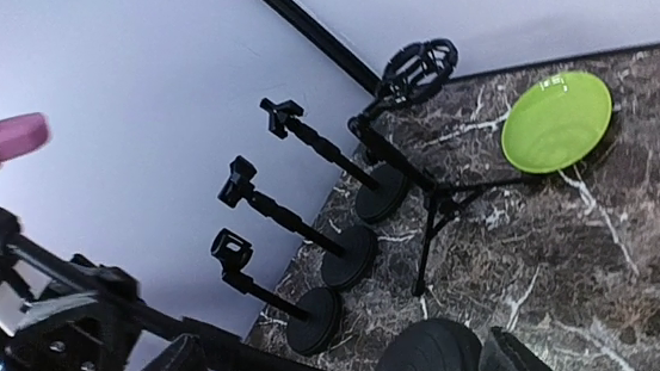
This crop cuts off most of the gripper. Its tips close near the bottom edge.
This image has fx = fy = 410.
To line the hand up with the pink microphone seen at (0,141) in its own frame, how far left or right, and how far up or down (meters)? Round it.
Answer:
left: 0.19 meters, up: 0.02 meters
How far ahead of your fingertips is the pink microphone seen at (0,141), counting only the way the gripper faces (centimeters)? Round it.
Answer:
9 centimeters
